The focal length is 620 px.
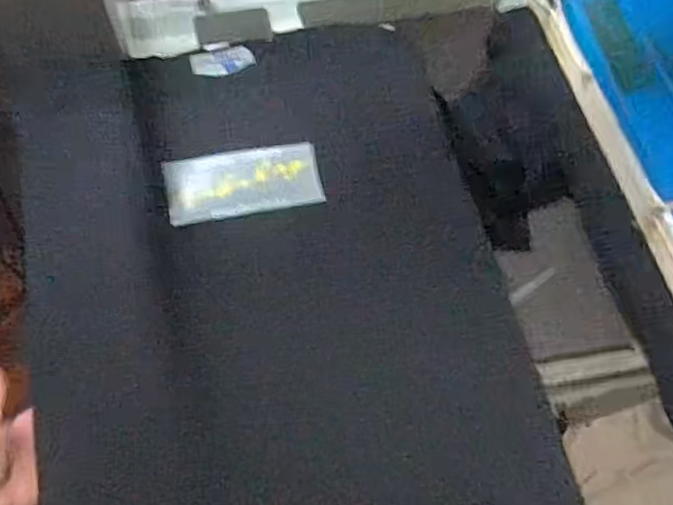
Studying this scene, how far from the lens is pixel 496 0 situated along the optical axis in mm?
772

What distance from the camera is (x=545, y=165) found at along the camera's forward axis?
2.221ft

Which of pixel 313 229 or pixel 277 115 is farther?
pixel 277 115

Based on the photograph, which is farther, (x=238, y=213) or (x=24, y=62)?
(x=24, y=62)

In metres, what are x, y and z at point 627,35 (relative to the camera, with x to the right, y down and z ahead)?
(0.272, -0.206, 0.622)

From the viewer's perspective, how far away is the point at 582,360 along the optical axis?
0.668 m

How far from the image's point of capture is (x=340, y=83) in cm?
67.0

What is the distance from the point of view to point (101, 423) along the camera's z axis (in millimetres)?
496

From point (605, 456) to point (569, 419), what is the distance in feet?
0.315

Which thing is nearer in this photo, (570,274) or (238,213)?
(238,213)

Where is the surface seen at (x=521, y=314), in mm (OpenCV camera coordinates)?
(192, 66, 678)

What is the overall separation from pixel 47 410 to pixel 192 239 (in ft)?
0.619

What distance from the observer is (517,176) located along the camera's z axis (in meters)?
0.685

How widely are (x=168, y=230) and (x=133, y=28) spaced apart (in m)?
0.357

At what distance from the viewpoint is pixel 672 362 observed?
0.584 m

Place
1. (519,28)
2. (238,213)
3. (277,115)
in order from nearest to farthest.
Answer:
(238,213)
(277,115)
(519,28)

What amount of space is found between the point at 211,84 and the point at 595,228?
42.2cm

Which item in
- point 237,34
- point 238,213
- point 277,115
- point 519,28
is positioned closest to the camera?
point 238,213

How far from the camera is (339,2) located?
82.3 centimetres

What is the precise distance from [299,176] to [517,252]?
0.845 feet

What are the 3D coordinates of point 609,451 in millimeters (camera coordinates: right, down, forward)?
(551, 409, 1323)

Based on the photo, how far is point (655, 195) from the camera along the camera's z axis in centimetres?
56.6

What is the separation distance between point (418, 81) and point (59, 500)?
521 millimetres
